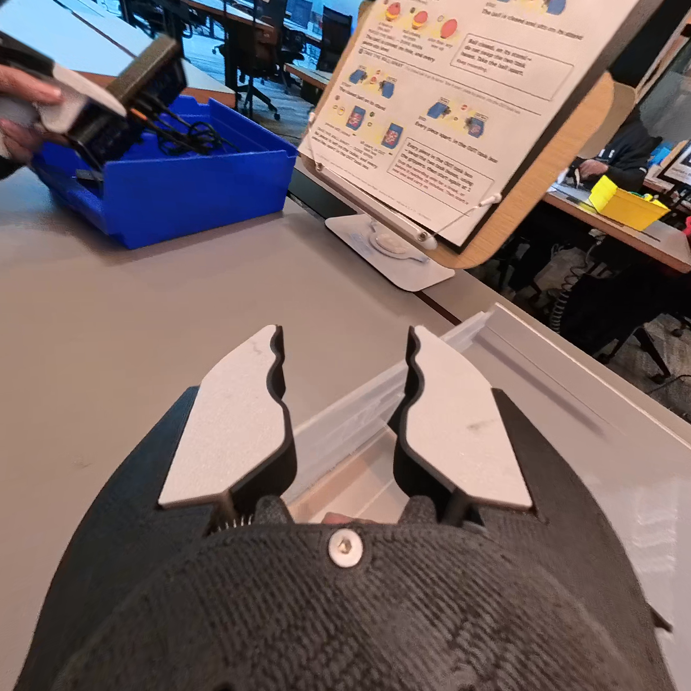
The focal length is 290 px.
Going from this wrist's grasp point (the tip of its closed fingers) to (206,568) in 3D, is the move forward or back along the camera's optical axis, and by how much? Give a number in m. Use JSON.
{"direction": "back", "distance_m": 0.097}

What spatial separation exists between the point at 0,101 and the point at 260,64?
378.3cm

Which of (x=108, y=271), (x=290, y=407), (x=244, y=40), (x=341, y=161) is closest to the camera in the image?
(x=290, y=407)

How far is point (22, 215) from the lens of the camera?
0.340m

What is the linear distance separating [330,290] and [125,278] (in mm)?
241

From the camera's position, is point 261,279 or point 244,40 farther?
point 244,40

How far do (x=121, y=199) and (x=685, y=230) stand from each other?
7.764ft

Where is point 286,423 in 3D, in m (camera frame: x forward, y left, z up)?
(0.078, 0.016, -0.021)

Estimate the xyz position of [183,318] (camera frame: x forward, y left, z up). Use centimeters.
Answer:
(30.8, 17.2, 2.9)

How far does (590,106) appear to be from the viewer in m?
0.296

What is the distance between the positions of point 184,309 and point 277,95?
17.484ft

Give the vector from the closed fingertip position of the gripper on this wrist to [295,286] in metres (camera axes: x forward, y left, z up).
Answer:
(0.249, 0.068, 0.072)

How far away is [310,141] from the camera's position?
1.391 ft

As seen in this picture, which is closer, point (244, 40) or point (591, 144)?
point (591, 144)

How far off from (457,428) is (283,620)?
0.055m

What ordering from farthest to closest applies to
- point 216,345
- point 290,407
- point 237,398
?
point 216,345, point 290,407, point 237,398

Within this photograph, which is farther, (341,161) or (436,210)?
(341,161)

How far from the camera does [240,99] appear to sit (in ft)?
10.886

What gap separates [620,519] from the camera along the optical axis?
0.822 ft

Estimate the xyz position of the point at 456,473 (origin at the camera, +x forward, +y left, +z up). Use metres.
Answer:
(0.066, -0.025, -0.029)

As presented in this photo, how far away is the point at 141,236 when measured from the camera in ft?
1.147

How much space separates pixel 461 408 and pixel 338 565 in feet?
0.171

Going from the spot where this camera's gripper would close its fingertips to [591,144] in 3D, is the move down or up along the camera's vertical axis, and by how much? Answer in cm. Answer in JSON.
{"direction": "up", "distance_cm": 79.7}

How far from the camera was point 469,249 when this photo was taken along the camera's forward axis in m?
0.355

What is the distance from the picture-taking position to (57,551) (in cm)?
17.1

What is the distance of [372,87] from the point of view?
1.276 ft

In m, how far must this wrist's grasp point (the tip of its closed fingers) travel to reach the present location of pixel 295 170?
0.666
